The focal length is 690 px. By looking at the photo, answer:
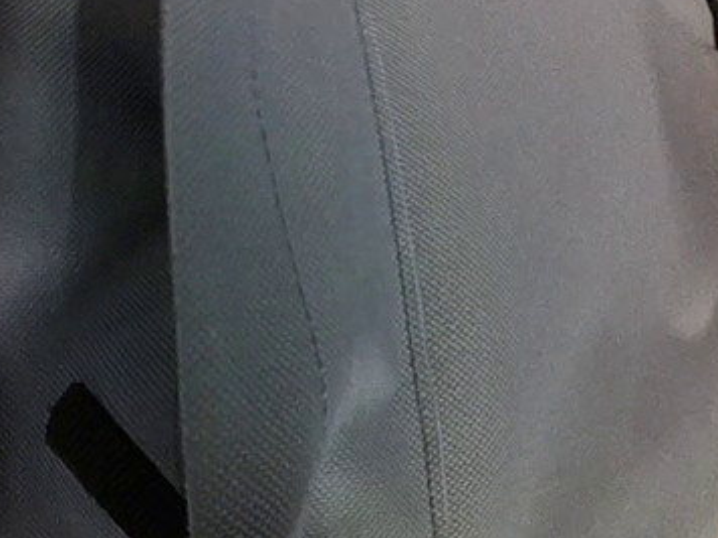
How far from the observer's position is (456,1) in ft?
0.56

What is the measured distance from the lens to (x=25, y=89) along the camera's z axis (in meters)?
0.14

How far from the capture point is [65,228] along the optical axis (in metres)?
0.14

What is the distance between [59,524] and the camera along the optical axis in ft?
0.40

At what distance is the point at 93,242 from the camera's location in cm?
13.9

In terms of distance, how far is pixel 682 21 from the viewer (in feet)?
0.83

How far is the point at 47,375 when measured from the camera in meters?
0.13

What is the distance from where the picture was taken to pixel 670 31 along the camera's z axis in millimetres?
251

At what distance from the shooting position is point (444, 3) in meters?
0.17
